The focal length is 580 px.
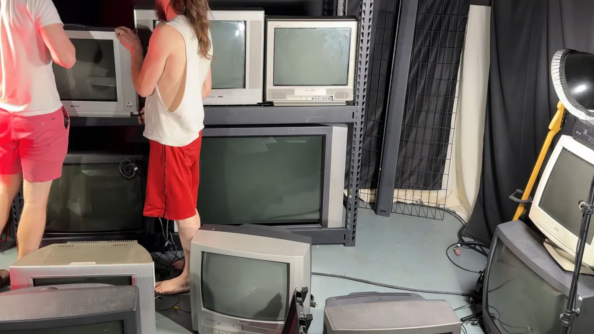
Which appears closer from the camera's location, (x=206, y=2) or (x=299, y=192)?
(x=206, y=2)

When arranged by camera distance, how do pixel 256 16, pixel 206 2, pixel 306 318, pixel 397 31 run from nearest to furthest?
pixel 306 318
pixel 206 2
pixel 256 16
pixel 397 31

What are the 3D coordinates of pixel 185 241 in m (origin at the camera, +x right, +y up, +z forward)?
(-0.54, -0.36, 2.78)

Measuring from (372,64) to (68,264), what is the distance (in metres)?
2.33

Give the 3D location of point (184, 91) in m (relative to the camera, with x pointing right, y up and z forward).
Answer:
(-0.49, 0.32, 2.48)

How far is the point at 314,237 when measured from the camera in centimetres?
338

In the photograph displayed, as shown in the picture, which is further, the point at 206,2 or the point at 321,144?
the point at 321,144

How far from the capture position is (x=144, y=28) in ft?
9.30

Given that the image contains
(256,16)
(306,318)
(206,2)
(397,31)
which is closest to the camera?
(306,318)

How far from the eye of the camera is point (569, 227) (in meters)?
2.34

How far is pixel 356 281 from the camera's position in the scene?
10.1ft

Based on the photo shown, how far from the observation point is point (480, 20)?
11.8ft

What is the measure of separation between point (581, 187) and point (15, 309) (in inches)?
81.7

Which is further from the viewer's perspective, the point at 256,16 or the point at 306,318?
the point at 256,16

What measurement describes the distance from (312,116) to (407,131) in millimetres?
971

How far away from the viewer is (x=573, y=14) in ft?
9.39

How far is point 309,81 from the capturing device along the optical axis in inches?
122

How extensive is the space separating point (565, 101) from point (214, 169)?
173 cm

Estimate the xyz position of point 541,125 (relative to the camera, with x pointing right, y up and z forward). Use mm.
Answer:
(1291, 222, 3168)

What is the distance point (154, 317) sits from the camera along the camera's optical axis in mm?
2362

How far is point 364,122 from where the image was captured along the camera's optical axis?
3863 mm

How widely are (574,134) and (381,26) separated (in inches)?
59.4

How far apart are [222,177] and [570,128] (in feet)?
5.69
